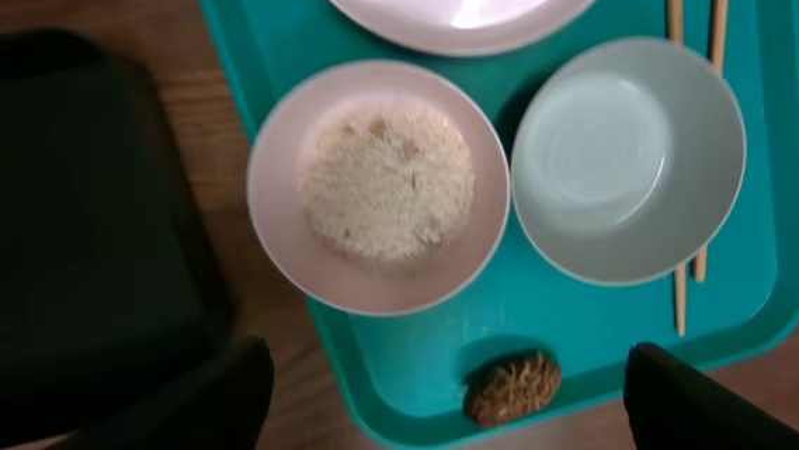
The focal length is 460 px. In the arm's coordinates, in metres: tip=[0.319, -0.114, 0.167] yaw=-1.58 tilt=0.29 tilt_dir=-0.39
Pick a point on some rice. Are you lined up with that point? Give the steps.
Rice: pixel (388, 170)
Spot straight below the gripper: (418, 208)
Offset right in the picture ~ -0.015 m
Offset up in the picture ~ 0.019 m
Picture right, in the arm's axes = (cos(yaw), sin(yaw)) = (cos(-1.58), sin(-1.58)) = (-0.009, -1.000)
Picture up, in the arm's axes = (-sin(yaw), cos(yaw)) = (1.000, -0.009)
Move = offset right * picture right + offset up * picture up = -0.015 * (-0.009, -1.000) + 0.019 * (1.000, -0.009) = (0.019, 0.015) m
New position = tip + move = (0.319, -0.114) + (0.019, 0.015) = (0.338, -0.099) m
Distance to move = sqrt(0.019**2 + 0.015**2) = 0.024 m
Lined up (within 0.02 m)? 0.024 >= 0.02, so no
